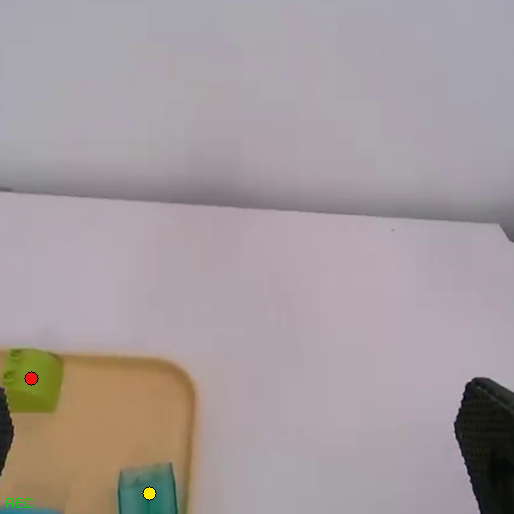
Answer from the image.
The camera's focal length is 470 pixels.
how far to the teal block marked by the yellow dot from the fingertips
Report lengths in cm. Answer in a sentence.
It's 22.2 centimeters.
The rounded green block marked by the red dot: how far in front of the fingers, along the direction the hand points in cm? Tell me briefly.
Approximately 16.7 centimeters.
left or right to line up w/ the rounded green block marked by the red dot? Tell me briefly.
Left, no doubt.
